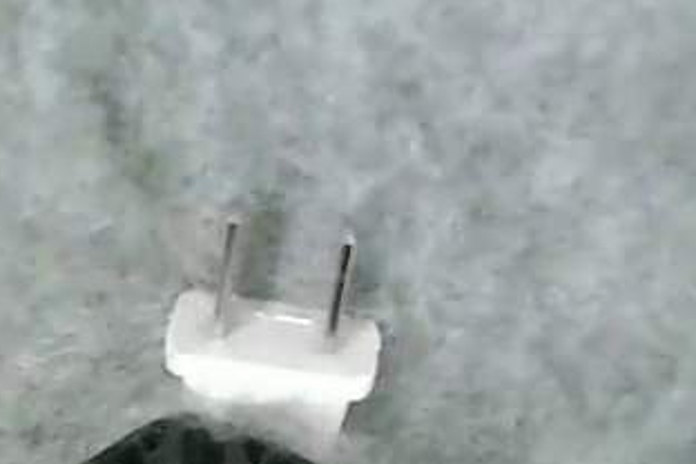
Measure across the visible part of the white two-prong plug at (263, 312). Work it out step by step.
Real size ≈ 2.5 cm
Edge pixels: (186, 292), (380, 343)
Apparent size = √((380 − 186)² + (343 − 292)²) = 201 px
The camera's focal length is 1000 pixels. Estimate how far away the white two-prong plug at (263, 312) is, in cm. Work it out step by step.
Distance = focal length × real size ÷ apparent size = 1000 × 2.5 ÷ 201 = 12.4 cm
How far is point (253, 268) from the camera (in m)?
0.123
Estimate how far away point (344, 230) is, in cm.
12.1
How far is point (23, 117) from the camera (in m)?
0.115
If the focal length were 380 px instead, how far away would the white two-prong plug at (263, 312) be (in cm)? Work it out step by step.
Distance = focal length × real size ÷ apparent size = 380 × 2.5 ÷ 201 = 4.7 cm
